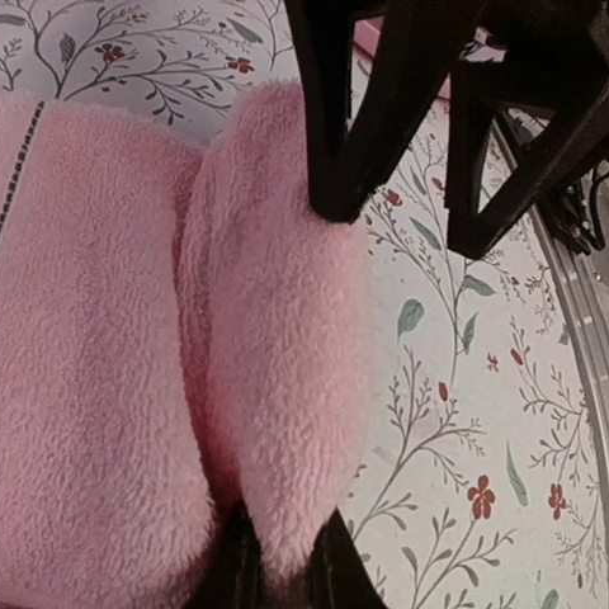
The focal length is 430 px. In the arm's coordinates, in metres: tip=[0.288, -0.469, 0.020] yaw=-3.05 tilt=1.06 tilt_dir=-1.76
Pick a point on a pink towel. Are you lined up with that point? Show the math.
Pink towel: at (122, 307)
Where the gripper would land, going straight down: (284, 517)
Error right in the image ≈ -0.044 m
Error up in the image ≈ 0.045 m
Image right, in the arm's axes = (cos(yaw), sin(yaw)) = (cos(-3.05), sin(-3.05)) = (-0.996, -0.091)
Image up, in the arm's axes = (-sin(yaw), cos(yaw)) = (0.091, -0.996)
Move = error right · image right + error up · image up = -0.044 · (-0.996, -0.091) + 0.045 · (0.091, -0.996) = (0.048, -0.041) m
Goal = tip + move = (0.288, -0.469) + (0.048, -0.041) = (0.336, -0.510) m
Distance to move = √(0.048² + (-0.041)²) = 0.063 m
Lined up (within 0.02 m)? 0.063 ≥ 0.02, so no
